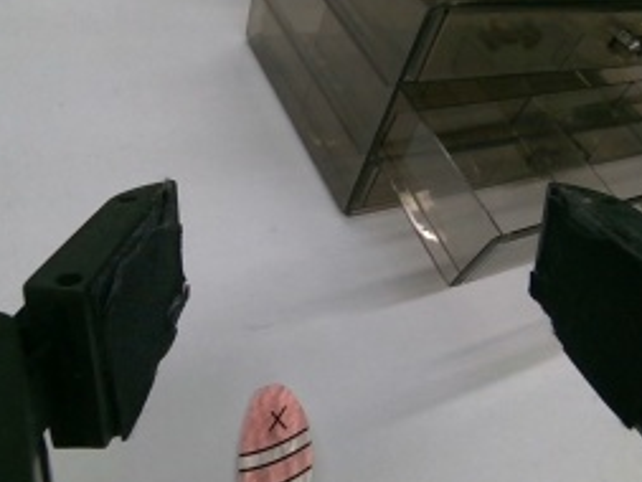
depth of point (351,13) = 20.2 centimeters
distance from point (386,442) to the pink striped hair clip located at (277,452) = 3.8 centimeters
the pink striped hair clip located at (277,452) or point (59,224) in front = the pink striped hair clip located at (277,452)
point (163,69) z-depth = 27.1 centimeters
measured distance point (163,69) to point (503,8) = 16.9 centimeters
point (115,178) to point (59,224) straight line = 3.1 centimeters
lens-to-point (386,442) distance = 18.4 centimeters
